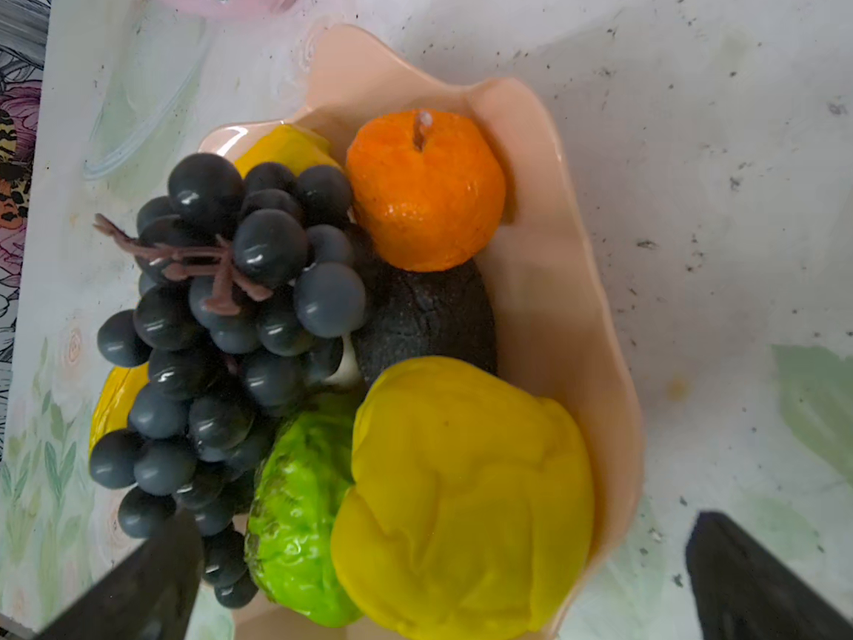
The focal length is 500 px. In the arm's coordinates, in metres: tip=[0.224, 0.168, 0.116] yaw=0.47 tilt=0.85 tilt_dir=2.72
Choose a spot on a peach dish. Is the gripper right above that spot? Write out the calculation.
Peach dish: at (557, 287)
Where the gripper would land: (505, 505)
Gap right in the picture ~ -0.006 m, ignoring height (the point only appears right of the landing spot because of the viewpoint)
Gap up in the picture ~ 0.050 m
Picture right, in the arm's axes = (cos(yaw), sin(yaw)) = (cos(0.47), sin(0.47)) = (0.892, 0.453)
Picture up, in the arm's axes = (-sin(yaw), cos(yaw)) = (-0.453, 0.892)
Move = gap right * picture right + gap up * picture up = -0.006 * (0.892, 0.453) + 0.050 * (-0.453, 0.892) = (-0.028, 0.042) m
Goal = tip + move = (0.224, 0.168) + (-0.028, 0.042) = (0.196, 0.210) m
Length of the move = sqrt((-0.028)**2 + 0.042**2) = 0.050 m
Lined up (within 0.02 m)? 0.050 >= 0.02, so no
